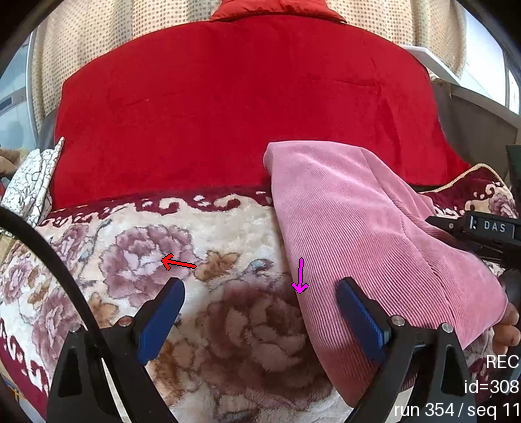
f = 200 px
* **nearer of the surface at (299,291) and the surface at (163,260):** surface at (299,291)
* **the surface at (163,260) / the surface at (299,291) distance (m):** 0.172
